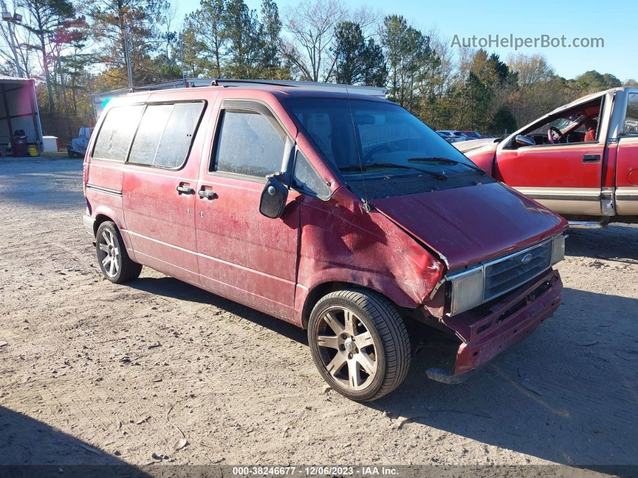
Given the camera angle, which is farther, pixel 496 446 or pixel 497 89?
pixel 497 89

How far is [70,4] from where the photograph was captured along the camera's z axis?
1567 inches

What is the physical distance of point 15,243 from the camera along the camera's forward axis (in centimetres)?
732

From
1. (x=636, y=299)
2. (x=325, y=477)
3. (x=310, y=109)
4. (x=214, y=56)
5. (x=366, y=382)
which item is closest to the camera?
(x=325, y=477)

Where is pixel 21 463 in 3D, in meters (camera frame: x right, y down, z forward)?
(-1.60, 1.21, 2.67)

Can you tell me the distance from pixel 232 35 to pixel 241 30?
0.86 metres

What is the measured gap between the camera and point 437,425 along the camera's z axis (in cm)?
300

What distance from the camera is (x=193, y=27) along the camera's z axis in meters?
39.6

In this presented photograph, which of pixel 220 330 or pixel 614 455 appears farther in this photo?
pixel 220 330

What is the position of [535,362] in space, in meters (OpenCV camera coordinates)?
(1.62, 0.92, 3.70)

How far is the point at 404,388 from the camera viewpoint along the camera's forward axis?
11.2ft

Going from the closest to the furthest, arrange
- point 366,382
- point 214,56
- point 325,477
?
1. point 325,477
2. point 366,382
3. point 214,56

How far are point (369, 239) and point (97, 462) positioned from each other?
1.96 meters

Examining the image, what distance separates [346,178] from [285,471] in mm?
1796

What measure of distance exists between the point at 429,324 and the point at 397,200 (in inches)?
31.8

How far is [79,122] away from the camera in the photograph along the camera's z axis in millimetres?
40281

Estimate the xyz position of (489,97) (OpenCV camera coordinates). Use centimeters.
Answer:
(1510, -1252, 4394)

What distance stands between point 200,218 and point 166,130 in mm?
1041

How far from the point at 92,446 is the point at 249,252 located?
1.59 metres

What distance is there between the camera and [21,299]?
198 inches

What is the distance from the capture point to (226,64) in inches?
1567

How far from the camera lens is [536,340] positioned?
403 centimetres

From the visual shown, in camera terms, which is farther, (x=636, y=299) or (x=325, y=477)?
(x=636, y=299)
